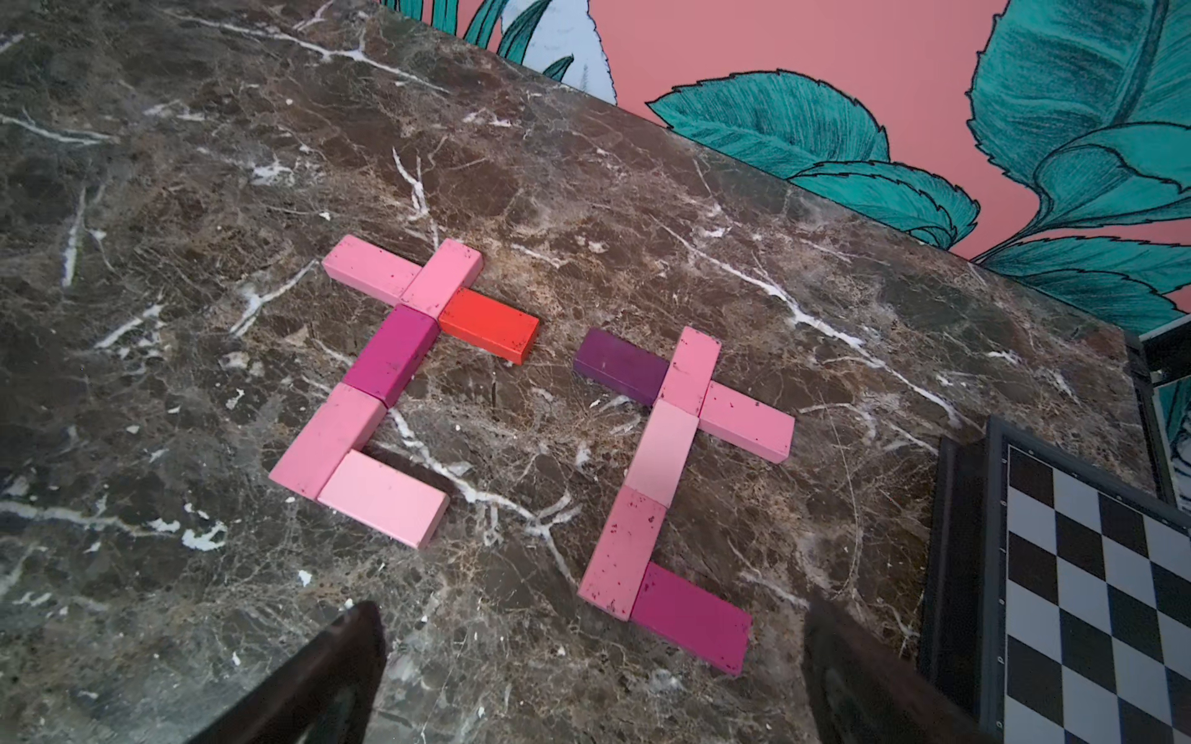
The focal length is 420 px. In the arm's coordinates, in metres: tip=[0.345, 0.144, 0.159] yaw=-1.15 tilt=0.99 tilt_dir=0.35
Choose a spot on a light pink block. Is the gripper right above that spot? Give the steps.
Light pink block: pixel (659, 460)
Spot straight below the gripper: (558, 632)
Error right in the image: about 0.056 m
Error up in the image: about 0.086 m
Image right, in the arm's axes = (cos(yaw), sin(yaw)) = (cos(-1.15), sin(-1.15)) = (0.408, -0.913)
Image up, in the arm's axes = (-sin(yaw), cos(yaw)) = (0.913, 0.408)
Move = error right * image right + error up * image up = 0.056 * (0.408, -0.913) + 0.086 * (0.913, 0.408) = (0.101, -0.016) m
New position = tip + move = (0.345, 0.144) + (0.101, -0.016) = (0.446, 0.128) m
Length of the move = sqrt(0.101^2 + (-0.016)^2) = 0.102 m
Lined up (within 0.02 m)? 0.102 >= 0.02, so no
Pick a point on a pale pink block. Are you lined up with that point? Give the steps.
Pale pink block: pixel (386, 500)
Spot straight below the gripper: (558, 632)
Error right in the image: about -0.097 m
Error up in the image: about 0.057 m
Image right, in the arm's axes = (cos(yaw), sin(yaw)) = (cos(-1.15), sin(-1.15)) = (0.408, -0.913)
Image up, in the arm's axes = (-sin(yaw), cos(yaw)) = (0.913, 0.408)
Move = error right * image right + error up * image up = -0.097 * (0.408, -0.913) + 0.057 * (0.913, 0.408) = (0.012, 0.112) m
New position = tip + move = (0.345, 0.144) + (0.012, 0.112) = (0.357, 0.256) m
Length of the move = sqrt(0.012^2 + 0.112^2) = 0.113 m
Lined up (within 0.02 m)? 0.113 >= 0.02, so no
